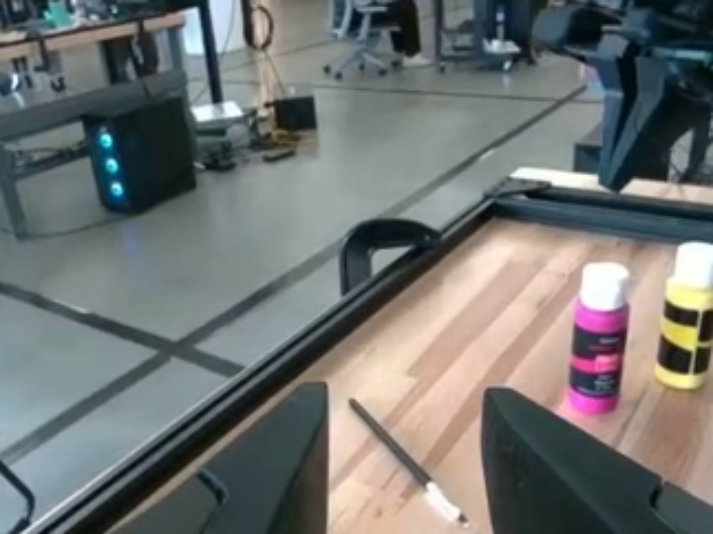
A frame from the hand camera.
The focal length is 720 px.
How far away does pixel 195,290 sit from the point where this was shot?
106.5 inches

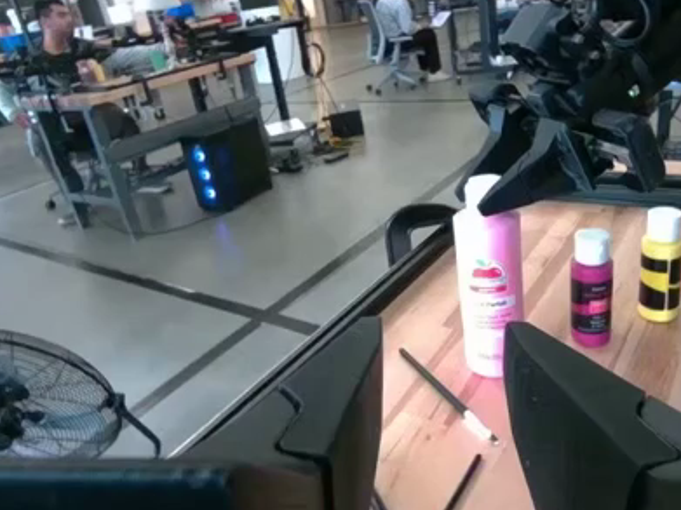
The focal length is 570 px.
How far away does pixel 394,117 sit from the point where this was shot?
201.0 inches

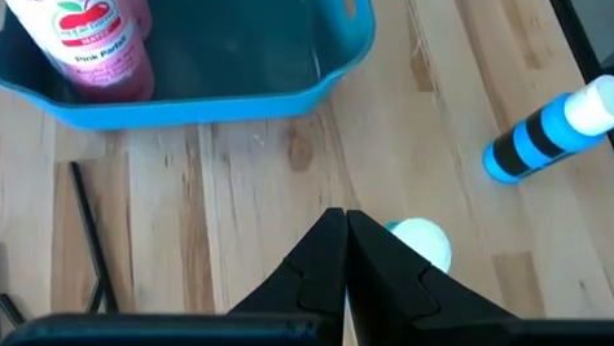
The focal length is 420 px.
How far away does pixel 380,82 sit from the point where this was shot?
12.3 inches

